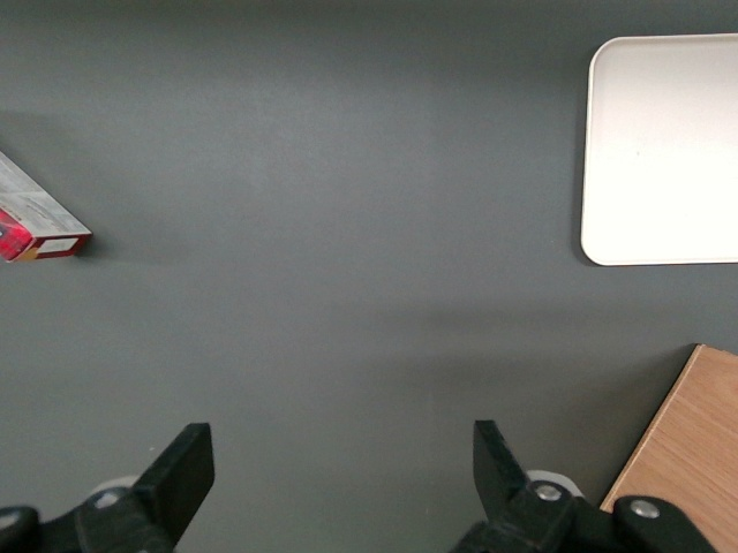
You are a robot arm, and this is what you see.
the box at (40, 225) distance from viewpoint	19.1 in
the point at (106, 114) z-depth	20.9 in
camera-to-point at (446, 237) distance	21.9 in
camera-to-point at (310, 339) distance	22.9 in
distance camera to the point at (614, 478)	24.3 in
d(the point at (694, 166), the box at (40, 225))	29.9 in
